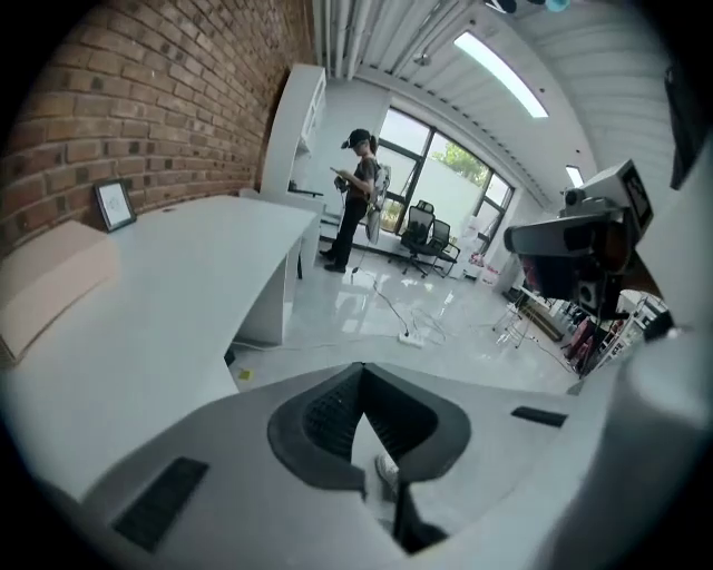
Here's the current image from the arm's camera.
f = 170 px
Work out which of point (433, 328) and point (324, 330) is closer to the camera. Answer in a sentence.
Point (324, 330) is closer.
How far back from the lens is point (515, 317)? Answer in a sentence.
I'd say 8.3ft.
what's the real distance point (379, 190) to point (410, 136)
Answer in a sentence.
I get 7.0ft.
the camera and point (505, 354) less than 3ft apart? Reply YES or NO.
NO
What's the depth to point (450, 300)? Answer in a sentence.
That's 7.6ft.
